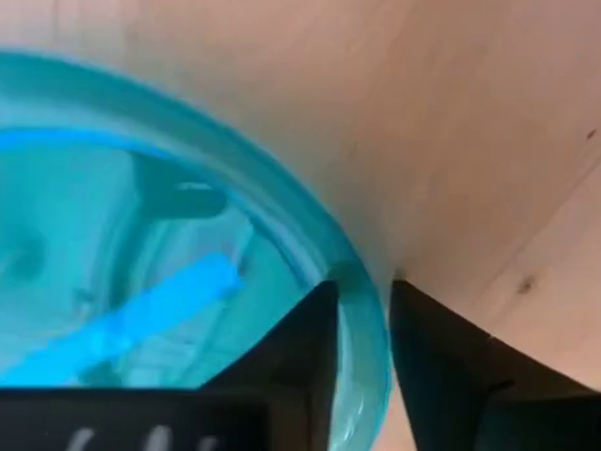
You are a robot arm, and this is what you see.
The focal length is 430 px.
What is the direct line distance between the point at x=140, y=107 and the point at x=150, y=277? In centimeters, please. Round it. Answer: 5 centimeters
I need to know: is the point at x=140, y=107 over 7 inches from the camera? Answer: no
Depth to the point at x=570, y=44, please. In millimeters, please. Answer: 66 millimeters
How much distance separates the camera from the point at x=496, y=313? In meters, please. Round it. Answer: 0.09 meters
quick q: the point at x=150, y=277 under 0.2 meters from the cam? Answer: yes
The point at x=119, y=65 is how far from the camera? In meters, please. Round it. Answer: 0.08 meters
